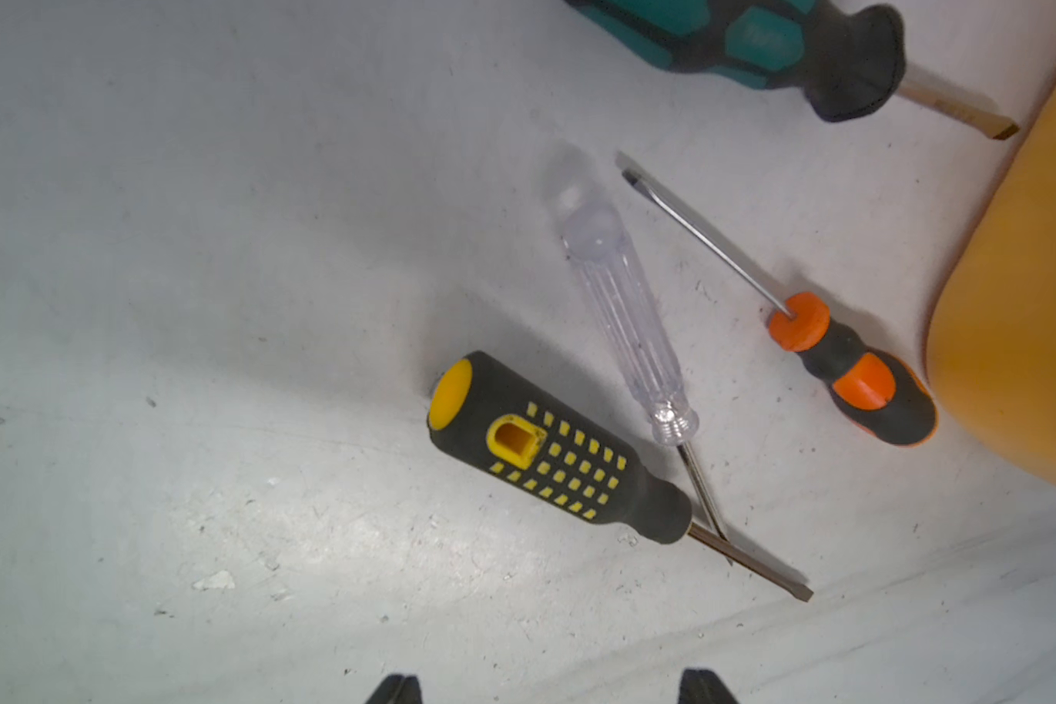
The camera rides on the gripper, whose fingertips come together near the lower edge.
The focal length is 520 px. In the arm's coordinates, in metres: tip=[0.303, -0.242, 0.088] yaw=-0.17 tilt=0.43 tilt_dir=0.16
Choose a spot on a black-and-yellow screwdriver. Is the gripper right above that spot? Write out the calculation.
Black-and-yellow screwdriver: at (497, 424)
Spot straight below the gripper: (443, 503)
Gap right in the picture ~ 0.009 m
Gap up in the picture ~ 0.033 m
Picture right, in the arm's axes = (cos(yaw), sin(yaw)) = (cos(-0.17), sin(-0.17)) = (0.986, -0.169)
Picture up, in the arm's axes = (-sin(yaw), cos(yaw)) = (0.169, 0.986)
Move = gap right * picture right + gap up * picture up = 0.009 * (0.986, -0.169) + 0.033 * (0.169, 0.986) = (0.014, 0.031) m
Target = tip + move = (0.303, -0.242) + (0.014, 0.031) = (0.317, -0.211) m
Length of the move = sqrt(0.014**2 + 0.031**2) = 0.034 m
Lined up (within 0.02 m)? 0.034 >= 0.02, so no
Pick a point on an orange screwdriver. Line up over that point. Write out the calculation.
Orange screwdriver: at (877, 391)
Spot straight below the gripper: (443, 503)
Gap right in the picture ~ 0.143 m
Gap up in the picture ~ 0.023 m
Picture right, in the arm's axes = (cos(yaw), sin(yaw)) = (cos(-0.17), sin(-0.17)) = (0.986, -0.169)
Picture up, in the arm's axes = (-sin(yaw), cos(yaw)) = (0.169, 0.986)
Move = gap right * picture right + gap up * picture up = 0.143 * (0.986, -0.169) + 0.023 * (0.169, 0.986) = (0.145, -0.001) m
Target = tip + move = (0.303, -0.242) + (0.145, -0.001) = (0.448, -0.243) m
Length of the move = sqrt(0.145**2 + (-0.001)**2) = 0.145 m
Already lined up (within 0.02 m)? 0.145 >= 0.02, so no
